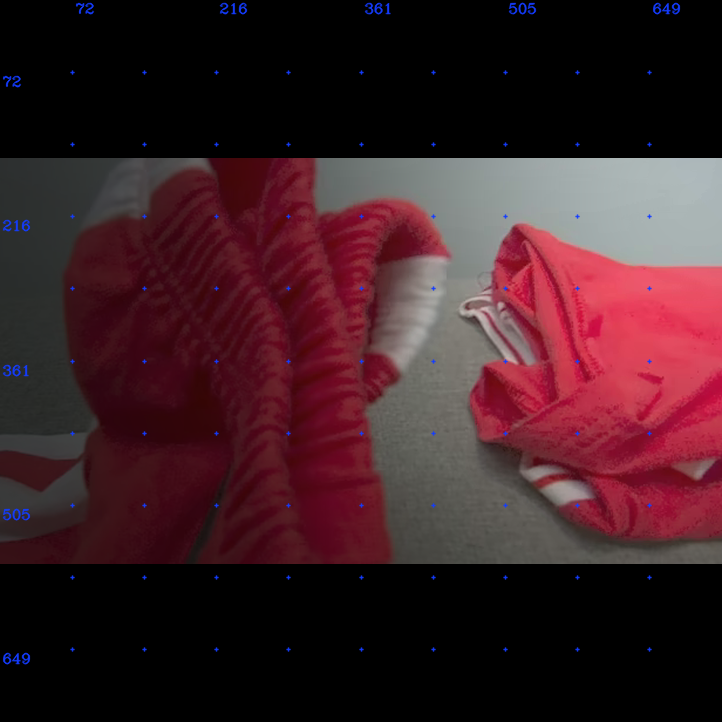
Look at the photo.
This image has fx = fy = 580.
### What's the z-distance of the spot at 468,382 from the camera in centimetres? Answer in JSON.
{"answer_cm": 26.4}

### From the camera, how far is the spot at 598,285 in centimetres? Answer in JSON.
{"answer_cm": 27.2}

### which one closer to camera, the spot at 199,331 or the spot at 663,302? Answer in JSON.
{"answer": "spot at 199,331"}

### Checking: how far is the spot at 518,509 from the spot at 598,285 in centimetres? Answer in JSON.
{"answer_cm": 11.9}

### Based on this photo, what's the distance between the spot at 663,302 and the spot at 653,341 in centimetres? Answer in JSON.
{"answer_cm": 3.4}

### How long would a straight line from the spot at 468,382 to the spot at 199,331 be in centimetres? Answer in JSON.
{"answer_cm": 18.9}

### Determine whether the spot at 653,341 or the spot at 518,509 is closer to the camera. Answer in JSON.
{"answer": "spot at 518,509"}

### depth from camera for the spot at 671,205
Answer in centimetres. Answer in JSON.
{"answer_cm": 60.6}

